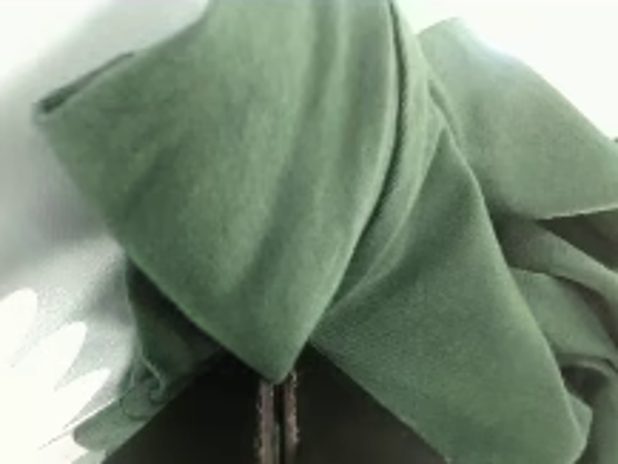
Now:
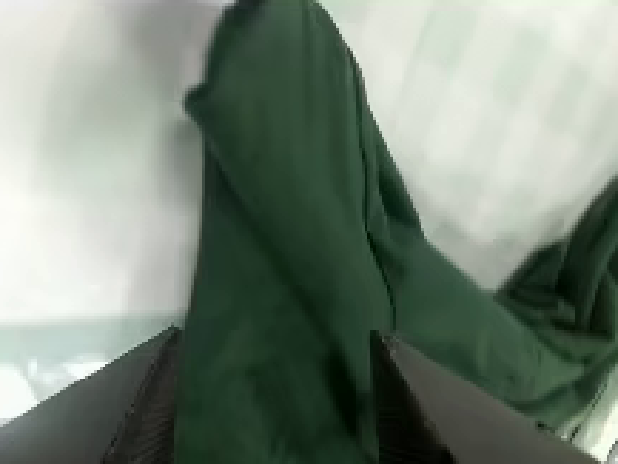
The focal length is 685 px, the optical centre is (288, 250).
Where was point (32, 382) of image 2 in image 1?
out of view
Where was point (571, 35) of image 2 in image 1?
out of view
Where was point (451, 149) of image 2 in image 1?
out of view
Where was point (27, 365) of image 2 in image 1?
out of view
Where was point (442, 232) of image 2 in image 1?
out of view
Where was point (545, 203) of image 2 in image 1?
out of view
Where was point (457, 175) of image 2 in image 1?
out of view
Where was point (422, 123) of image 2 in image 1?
out of view
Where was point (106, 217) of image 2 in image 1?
out of view
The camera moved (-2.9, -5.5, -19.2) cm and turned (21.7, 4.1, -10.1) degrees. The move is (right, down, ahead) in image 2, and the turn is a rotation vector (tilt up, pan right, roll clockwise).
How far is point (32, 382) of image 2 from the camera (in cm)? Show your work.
In image 1: out of view, so can't triangulate
Estimated depth: about 22.5 cm
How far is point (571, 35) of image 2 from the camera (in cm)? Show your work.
In image 1: out of view, so can't triangulate
Estimated depth: about 38.8 cm
